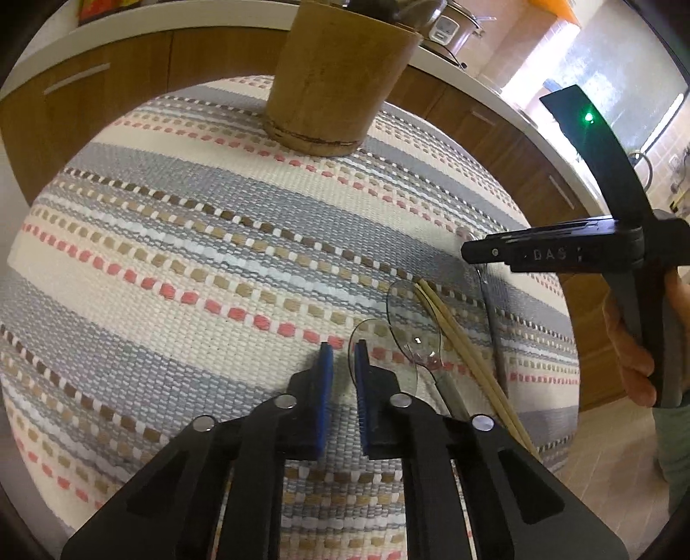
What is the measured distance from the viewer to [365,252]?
0.172 metres

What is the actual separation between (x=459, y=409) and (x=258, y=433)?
132mm

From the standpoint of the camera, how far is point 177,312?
0.111 metres

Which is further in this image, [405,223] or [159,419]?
[405,223]

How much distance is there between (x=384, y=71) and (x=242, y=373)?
8.09 inches

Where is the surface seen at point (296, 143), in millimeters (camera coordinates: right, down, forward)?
(-38, -113, 187)

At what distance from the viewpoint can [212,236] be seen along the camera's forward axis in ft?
0.446

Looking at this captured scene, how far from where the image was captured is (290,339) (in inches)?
5.06

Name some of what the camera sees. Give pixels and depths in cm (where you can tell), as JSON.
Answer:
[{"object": "wooden utensil holder", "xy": [332, 82], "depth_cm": 14.1}, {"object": "striped mat", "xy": [194, 266], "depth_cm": 12.4}, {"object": "rice cooker", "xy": [453, 30]}]

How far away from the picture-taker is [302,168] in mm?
187

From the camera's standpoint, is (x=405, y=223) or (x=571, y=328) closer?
(x=405, y=223)

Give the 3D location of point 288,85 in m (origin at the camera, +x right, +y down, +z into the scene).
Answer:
(-0.041, -0.145, 0.150)

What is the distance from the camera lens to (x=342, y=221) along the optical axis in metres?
0.177

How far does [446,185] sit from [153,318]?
289 millimetres

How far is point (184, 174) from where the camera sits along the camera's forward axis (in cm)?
14.6

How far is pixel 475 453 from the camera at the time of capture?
0.056m

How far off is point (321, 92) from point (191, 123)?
0.382 feet

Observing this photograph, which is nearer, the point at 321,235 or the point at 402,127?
the point at 321,235
